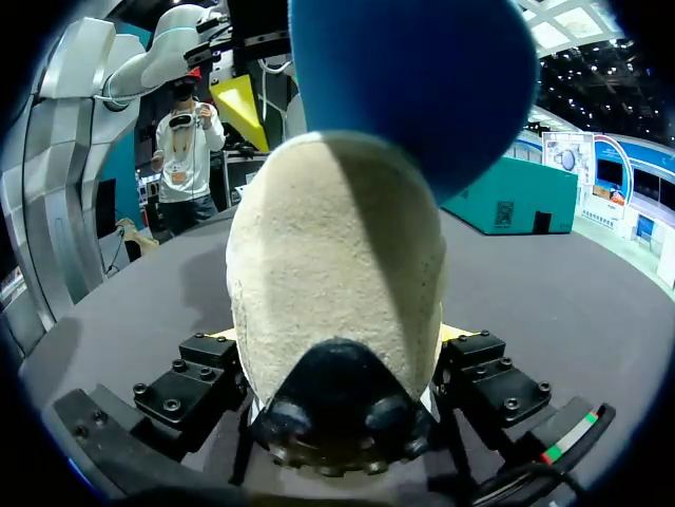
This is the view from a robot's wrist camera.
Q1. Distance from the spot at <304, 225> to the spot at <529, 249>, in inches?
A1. 14.5

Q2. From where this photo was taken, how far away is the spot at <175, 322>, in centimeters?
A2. 15.0

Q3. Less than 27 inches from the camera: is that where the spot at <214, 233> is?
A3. Yes.

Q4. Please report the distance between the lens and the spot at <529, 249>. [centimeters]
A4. 26.1

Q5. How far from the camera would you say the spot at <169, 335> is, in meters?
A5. 0.134

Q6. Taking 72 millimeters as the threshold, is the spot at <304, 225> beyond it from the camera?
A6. No.

